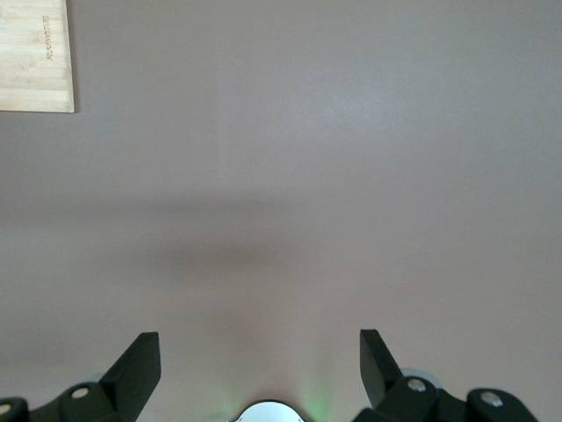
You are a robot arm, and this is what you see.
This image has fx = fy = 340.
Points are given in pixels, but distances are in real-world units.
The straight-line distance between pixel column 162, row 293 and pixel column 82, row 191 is 24.7 cm.
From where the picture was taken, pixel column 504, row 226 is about 62.3 cm away.
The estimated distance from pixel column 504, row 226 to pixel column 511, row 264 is 7.6 cm.
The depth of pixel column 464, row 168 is 60.6 cm.
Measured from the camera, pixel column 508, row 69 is 57.4 cm away.
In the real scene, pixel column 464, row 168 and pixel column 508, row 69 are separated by 17.7 cm, point to point.
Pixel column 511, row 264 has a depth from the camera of 63.6 cm.
